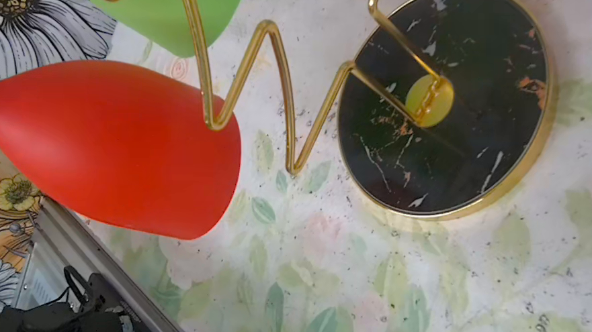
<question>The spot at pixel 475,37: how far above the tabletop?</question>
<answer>Its height is 0.020 m.</answer>
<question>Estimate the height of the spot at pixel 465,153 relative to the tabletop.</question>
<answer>It's 0.021 m up.</answer>
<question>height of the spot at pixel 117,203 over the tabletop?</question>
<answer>Its height is 0.201 m.</answer>
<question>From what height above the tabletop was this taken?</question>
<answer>It's 0.314 m up.</answer>
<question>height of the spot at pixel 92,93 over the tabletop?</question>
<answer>Its height is 0.220 m.</answer>
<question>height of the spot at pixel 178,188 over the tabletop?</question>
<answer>It's 0.179 m up.</answer>
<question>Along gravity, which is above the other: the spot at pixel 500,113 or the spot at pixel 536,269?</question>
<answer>The spot at pixel 500,113 is higher.</answer>
